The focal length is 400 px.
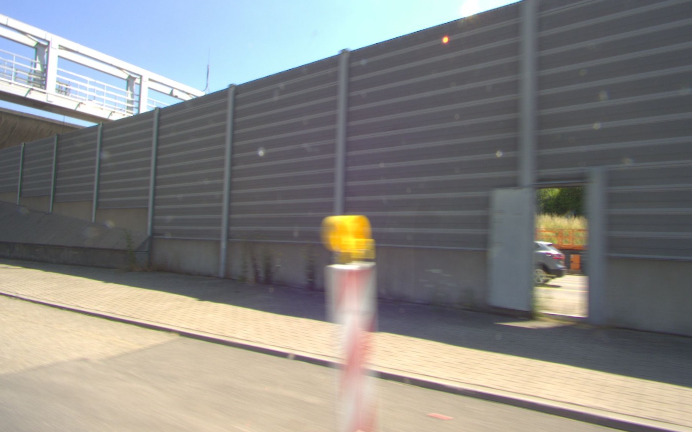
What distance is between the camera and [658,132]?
5814 millimetres

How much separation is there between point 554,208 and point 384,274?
53.6 meters

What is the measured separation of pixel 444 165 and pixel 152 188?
10.4 m

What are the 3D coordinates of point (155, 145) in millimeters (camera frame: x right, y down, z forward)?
(-6549, -2328, 13764)

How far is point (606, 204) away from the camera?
607 cm

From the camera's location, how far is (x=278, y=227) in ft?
33.5

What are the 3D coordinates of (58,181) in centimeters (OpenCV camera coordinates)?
(-1298, -150, 1814)

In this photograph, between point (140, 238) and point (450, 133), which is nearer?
point (450, 133)

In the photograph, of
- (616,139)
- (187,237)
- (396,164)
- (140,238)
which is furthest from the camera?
(140,238)

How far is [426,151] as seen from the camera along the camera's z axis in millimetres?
7927

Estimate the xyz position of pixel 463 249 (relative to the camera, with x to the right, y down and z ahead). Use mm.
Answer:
(2172, 607, 7358)

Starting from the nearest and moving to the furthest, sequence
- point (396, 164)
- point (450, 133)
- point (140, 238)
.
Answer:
point (450, 133) → point (396, 164) → point (140, 238)

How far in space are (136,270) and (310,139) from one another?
7.48 meters

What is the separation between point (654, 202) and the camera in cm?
580

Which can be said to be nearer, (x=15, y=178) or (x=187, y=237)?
(x=187, y=237)

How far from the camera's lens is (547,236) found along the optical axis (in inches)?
1331

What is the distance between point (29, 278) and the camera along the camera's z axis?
35.9 ft

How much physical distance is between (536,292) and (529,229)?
1.00m

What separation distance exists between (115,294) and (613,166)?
32.0ft

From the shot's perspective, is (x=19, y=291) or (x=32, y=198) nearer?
(x=19, y=291)

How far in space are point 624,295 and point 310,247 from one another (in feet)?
19.8

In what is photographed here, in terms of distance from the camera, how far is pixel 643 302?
5.71 m

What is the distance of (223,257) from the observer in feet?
36.9
